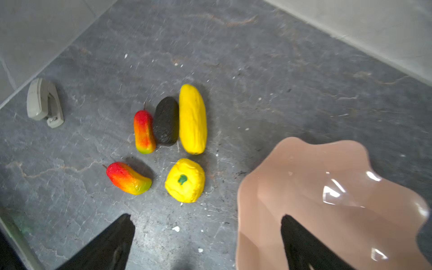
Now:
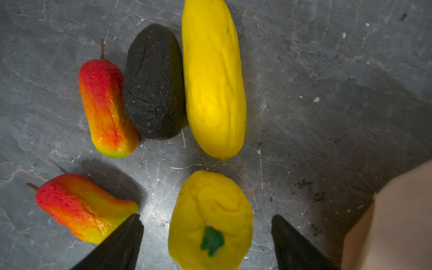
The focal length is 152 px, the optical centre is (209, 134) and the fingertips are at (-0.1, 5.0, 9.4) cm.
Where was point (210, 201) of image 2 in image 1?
[184, 165]
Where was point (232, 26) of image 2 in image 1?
[199, 98]
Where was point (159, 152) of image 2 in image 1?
[165, 154]
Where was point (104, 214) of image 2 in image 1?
[137, 178]
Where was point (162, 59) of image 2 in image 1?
[170, 110]
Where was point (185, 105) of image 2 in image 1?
[178, 129]
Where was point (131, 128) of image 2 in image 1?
[153, 140]
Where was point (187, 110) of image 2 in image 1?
[179, 131]
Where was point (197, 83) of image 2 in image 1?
[183, 120]
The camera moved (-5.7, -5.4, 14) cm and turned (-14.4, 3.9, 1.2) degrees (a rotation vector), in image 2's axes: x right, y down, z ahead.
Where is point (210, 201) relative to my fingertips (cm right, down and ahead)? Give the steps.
Match in image 1: (184, 165)
Lens distortion: small
With the camera's turn undone = (184, 165) rotated by (14.4, -3.9, -1.2) degrees = (174, 127)
Parallax in y = 127 - 201 = -74 px
Pixels from centre = 127 - 134 = -7 px
Depth = (focal length * move down - pixels from centre * move ahead) / parallax = (152 * (-5.4) - (-7) * 14) / (-74) = (-820.8 - (-98)) / (-74) = -722.8 / (-74) = 9.8 cm
Right of the camera ~ 0.1 cm
Down from the camera ~ 4.1 cm
Offset = (right, down, depth) - fingertips = (0.1, 4.1, 9.8) - (-0.1, 5.0, 9.4) = (0.2, -0.9, 0.4) cm
Is that point where the fingertips would close? maybe
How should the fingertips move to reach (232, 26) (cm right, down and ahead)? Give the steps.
Match in image 1: (199, 98)
Lens distortion: small
With the camera's turn undone = (199, 98) rotated by (14.4, -3.9, -1.2) degrees = (186, 54)
Parallax in x = 186 - 232 = -46 px
Pixels from centre = 186 - 209 = -23 px
Depth = (focal length * move right - pixels from centre * move ahead) / parallax = (152 * (-5.7) - (-23) * 14) / (-46) = (-866.4 - (-322)) / (-46) = -544.4 / (-46) = 11.8 cm
Right of the camera ~ 1.8 cm
Down from the camera ~ -7.9 cm
Offset = (right, down, depth) - fingertips = (1.8, -7.9, 11.8) - (-0.1, 5.0, 9.4) = (1.9, -12.9, 2.4) cm
Is that point where the fingertips would close? no
